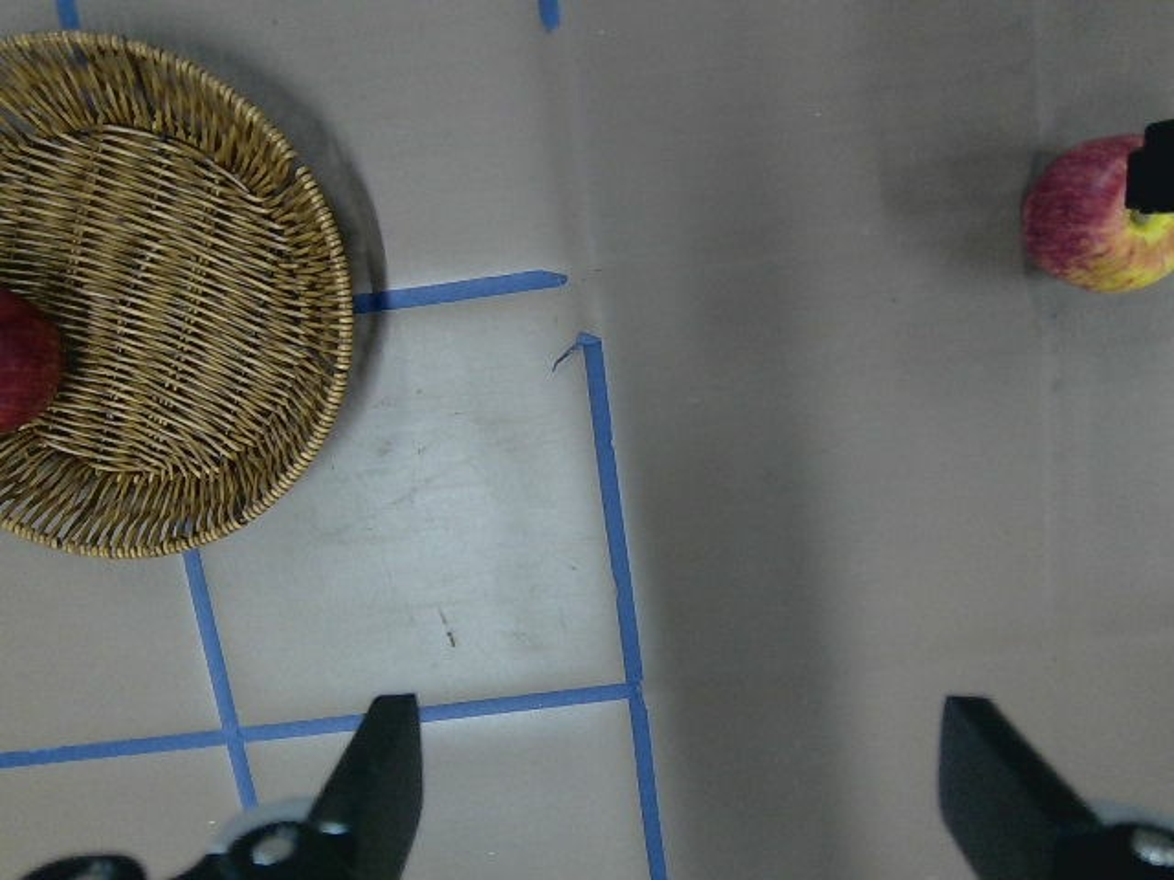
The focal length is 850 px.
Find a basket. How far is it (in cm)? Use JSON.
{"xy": [169, 230], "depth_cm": 42.9}
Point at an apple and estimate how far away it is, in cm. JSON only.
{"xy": [1097, 246], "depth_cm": 37.9}
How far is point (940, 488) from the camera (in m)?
0.46
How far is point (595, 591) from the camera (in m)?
0.47
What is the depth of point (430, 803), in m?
0.50
